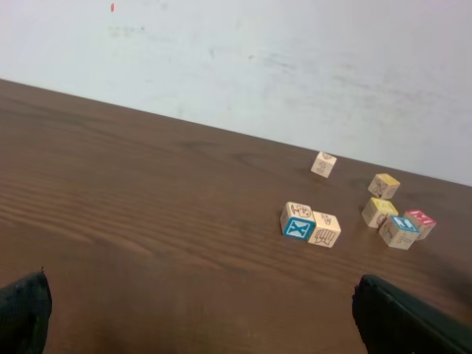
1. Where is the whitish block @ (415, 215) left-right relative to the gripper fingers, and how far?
It comes to 290 mm to the right.
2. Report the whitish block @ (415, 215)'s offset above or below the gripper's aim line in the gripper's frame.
Move the gripper 165 mm down.
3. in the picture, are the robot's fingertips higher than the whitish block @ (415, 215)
No.
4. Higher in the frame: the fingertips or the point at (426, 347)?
The fingertips are higher in the frame.
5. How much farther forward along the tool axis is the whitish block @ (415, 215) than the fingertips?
About 297 mm, forward only.
